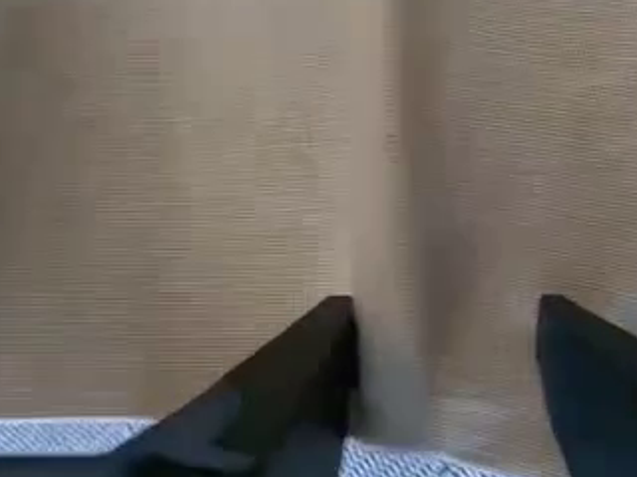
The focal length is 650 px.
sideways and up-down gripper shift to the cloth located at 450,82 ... 0.001m to the right, then 0.037m up
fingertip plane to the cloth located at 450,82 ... 0.022m
